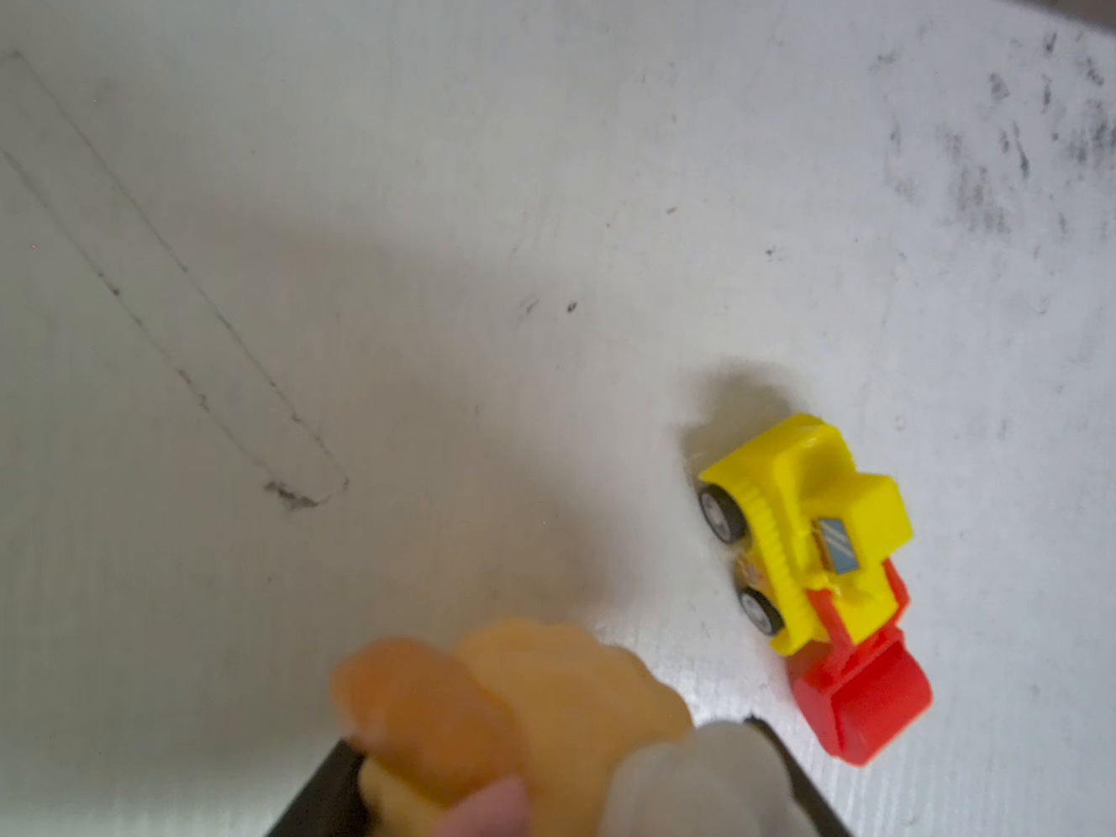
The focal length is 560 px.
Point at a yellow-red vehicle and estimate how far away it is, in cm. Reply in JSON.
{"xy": [813, 524], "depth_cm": 10.9}
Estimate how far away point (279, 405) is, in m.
0.108
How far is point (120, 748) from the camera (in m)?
0.104
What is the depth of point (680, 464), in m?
0.127
